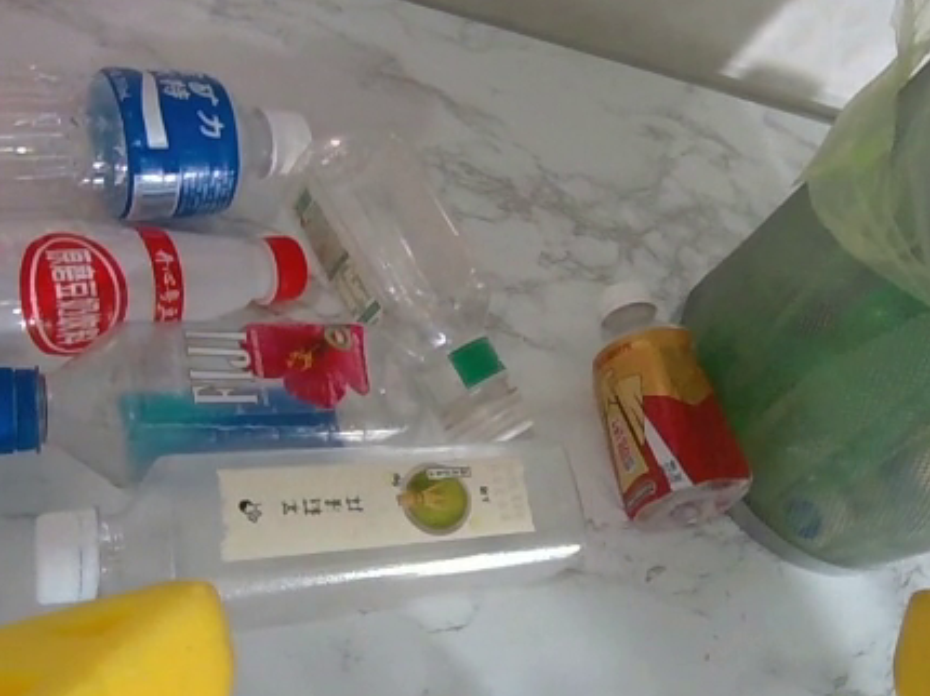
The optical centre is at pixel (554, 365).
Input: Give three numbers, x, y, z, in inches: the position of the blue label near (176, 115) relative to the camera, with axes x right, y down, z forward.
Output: (-6.2, -4.1, 13.8)
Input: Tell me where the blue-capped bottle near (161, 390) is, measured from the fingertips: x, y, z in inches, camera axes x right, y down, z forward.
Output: (-5.7, -0.8, 8.3)
